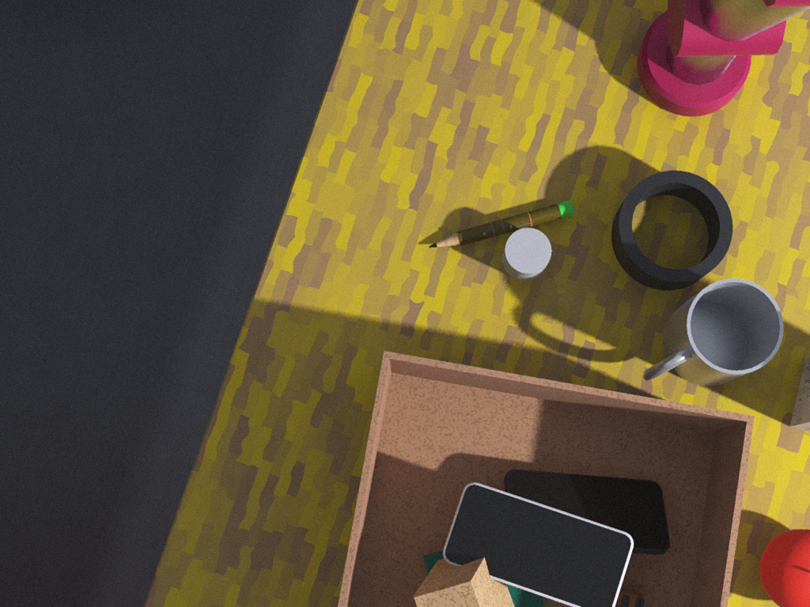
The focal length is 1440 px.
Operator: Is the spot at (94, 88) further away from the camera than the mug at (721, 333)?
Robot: Yep.
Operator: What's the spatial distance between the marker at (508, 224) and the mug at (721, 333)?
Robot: Roughly 0.21 metres.
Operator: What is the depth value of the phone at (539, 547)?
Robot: Roughly 1.17 metres.
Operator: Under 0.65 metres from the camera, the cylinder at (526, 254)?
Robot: Nope.
